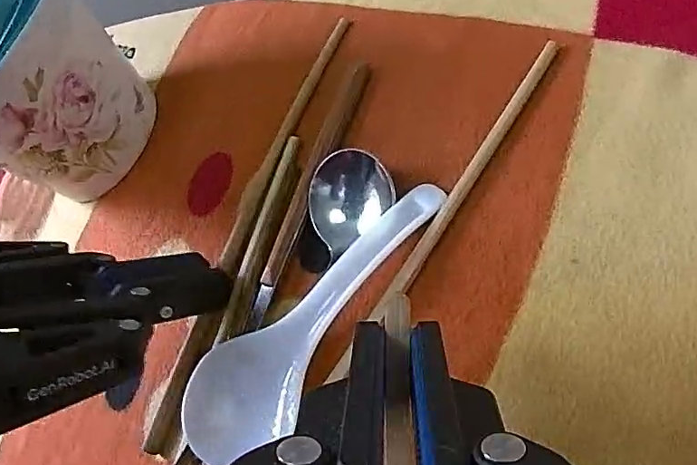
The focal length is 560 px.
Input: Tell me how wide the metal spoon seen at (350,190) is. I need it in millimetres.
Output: 37
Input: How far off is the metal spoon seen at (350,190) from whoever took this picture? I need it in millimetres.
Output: 217
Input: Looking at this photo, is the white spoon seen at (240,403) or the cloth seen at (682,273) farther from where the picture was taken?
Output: white spoon
